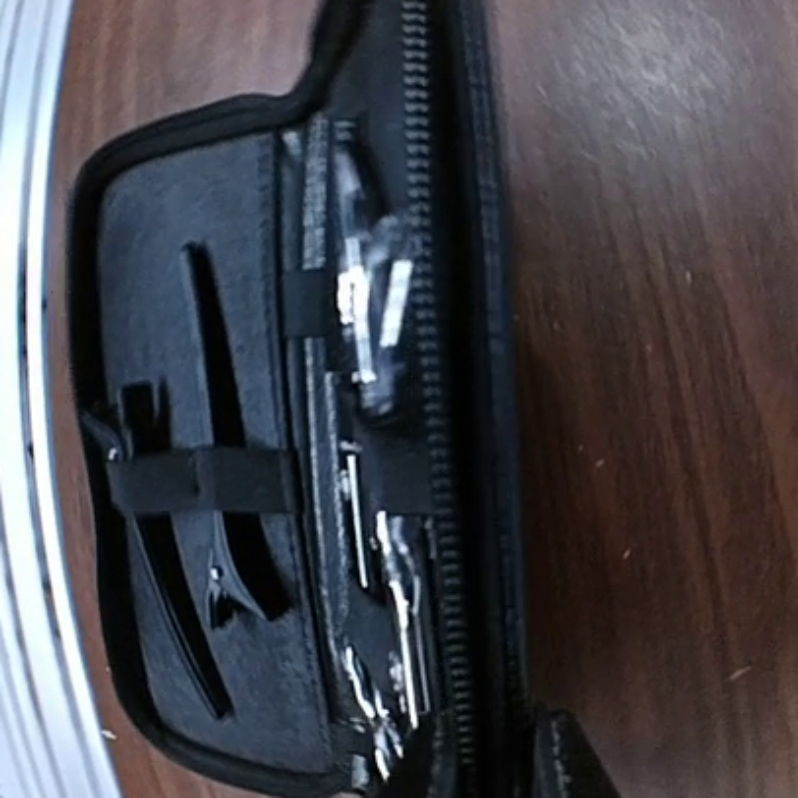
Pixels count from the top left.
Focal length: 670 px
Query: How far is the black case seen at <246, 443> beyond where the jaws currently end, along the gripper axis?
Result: The black case is 0.094 m ahead.
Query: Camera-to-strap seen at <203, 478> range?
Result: It's about 0.178 m away.
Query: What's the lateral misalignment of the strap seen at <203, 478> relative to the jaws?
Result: For the strap seen at <203, 478>: 0.083 m left.
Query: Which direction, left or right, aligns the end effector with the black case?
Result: Left.
